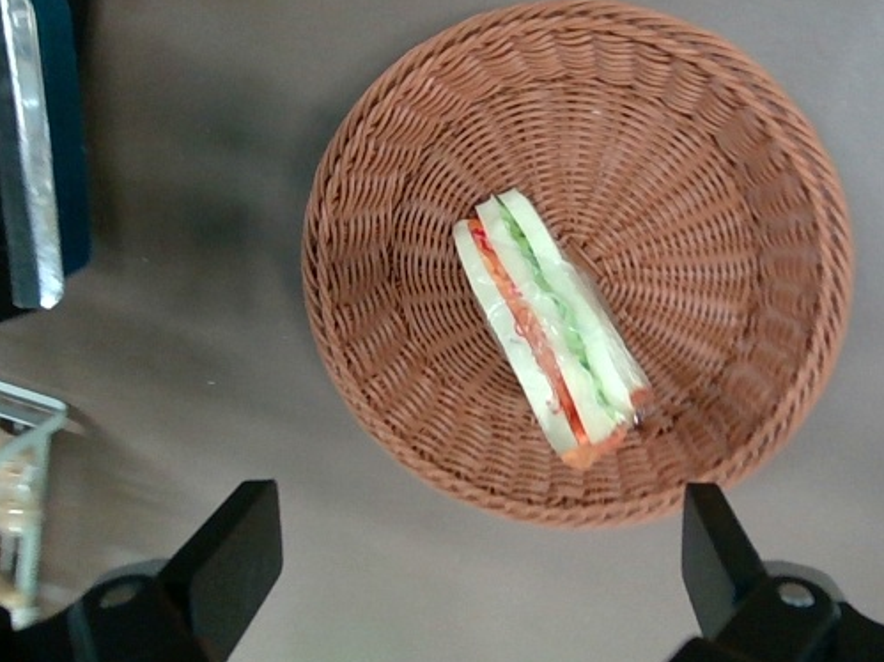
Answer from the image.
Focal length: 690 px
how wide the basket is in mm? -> roughly 289 mm
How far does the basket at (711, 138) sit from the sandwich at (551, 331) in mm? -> roughly 143 mm
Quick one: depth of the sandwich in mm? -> roughly 334 mm
